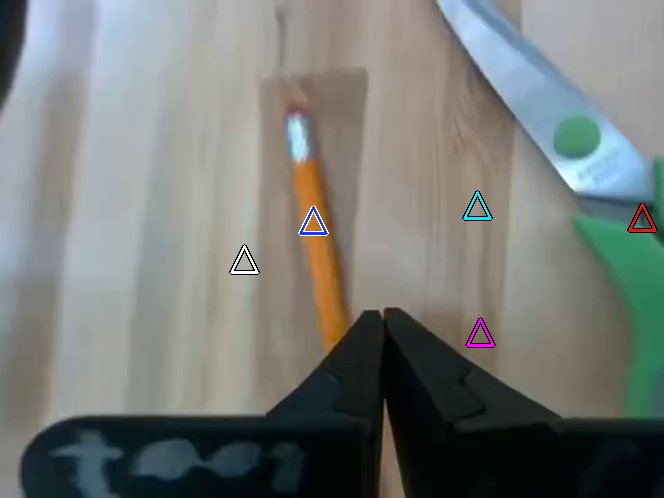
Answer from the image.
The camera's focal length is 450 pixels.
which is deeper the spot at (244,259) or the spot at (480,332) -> the spot at (244,259)
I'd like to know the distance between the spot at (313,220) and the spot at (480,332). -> 0.060 m
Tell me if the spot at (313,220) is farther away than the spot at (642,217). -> yes
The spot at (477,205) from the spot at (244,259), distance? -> 0.078 m
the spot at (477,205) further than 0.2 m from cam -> no
